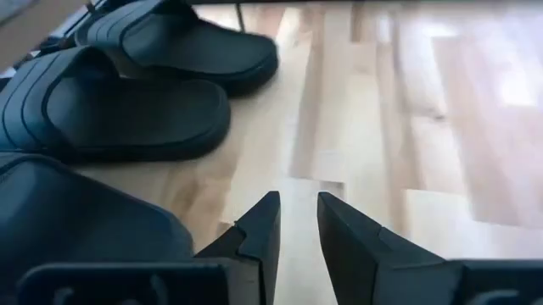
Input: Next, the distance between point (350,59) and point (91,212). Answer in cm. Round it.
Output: 27
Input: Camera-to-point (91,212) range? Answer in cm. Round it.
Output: 19
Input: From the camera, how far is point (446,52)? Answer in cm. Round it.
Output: 28
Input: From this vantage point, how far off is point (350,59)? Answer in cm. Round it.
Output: 29
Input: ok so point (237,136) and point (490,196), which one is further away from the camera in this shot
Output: point (237,136)
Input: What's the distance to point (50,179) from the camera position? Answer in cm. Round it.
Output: 21
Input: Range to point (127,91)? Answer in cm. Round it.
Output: 26
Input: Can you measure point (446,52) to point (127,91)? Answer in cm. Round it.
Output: 32
